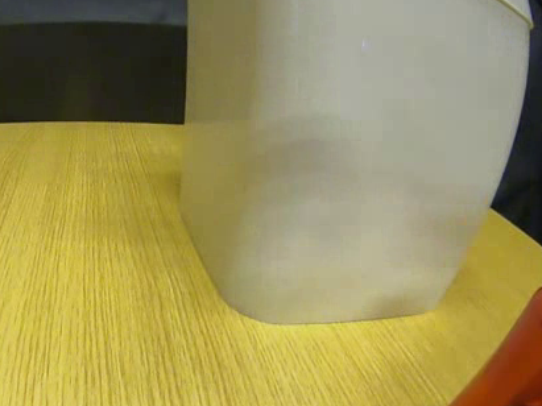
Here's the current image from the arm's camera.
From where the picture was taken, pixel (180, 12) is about 0.58 meters away.
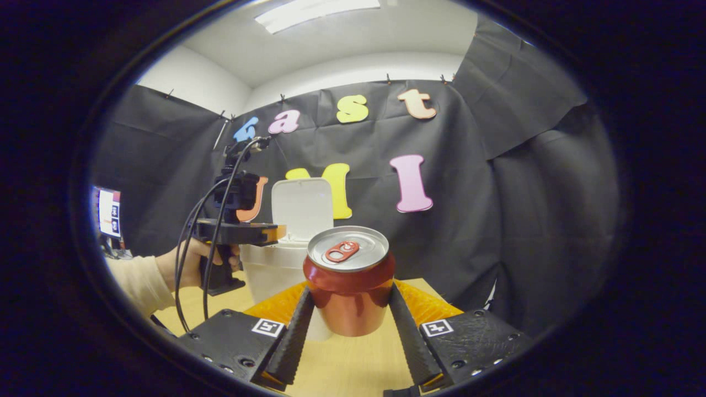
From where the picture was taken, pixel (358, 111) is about 0.90 meters away.
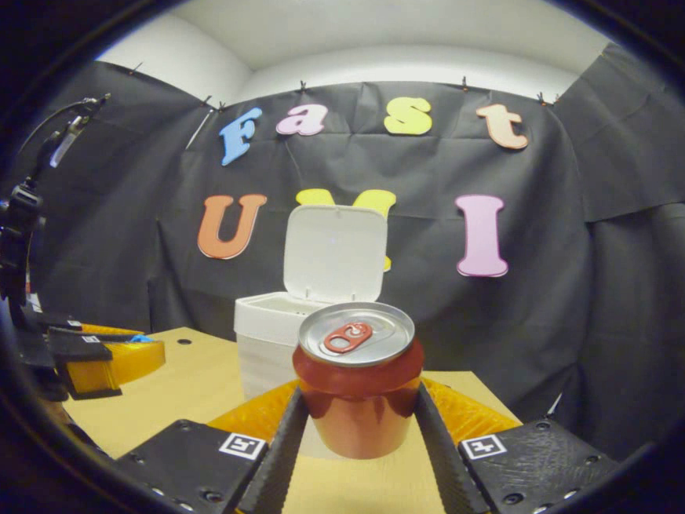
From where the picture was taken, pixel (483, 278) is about 0.68 meters away.
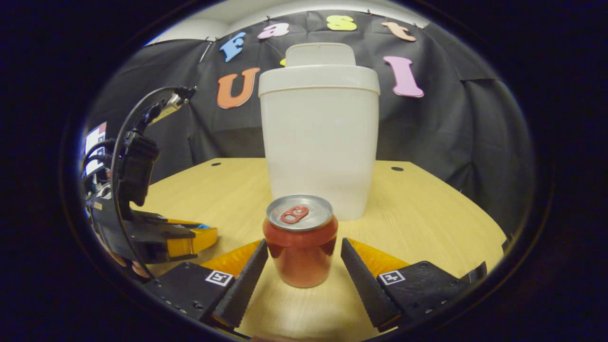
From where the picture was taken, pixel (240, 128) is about 0.77 meters away.
